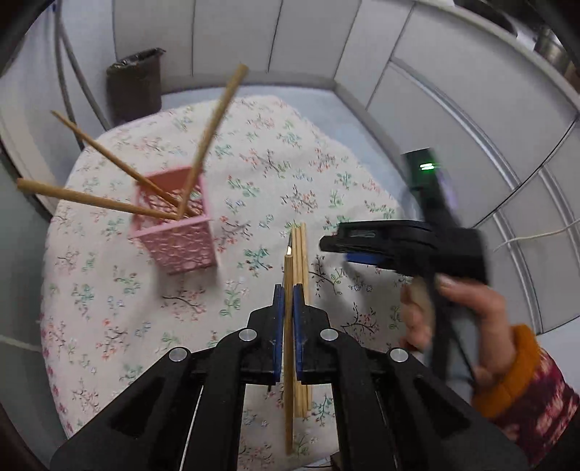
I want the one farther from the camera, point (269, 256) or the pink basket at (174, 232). point (269, 256)
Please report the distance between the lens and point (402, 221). about 15.1 centimeters
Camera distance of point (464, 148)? about 52.3 centimeters
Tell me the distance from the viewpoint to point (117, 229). about 25.4 centimeters
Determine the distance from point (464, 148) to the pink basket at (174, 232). about 80.9 centimeters
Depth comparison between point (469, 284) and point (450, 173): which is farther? point (450, 173)
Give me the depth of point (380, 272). about 30.3 centimeters
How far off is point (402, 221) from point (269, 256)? about 17.6 centimeters
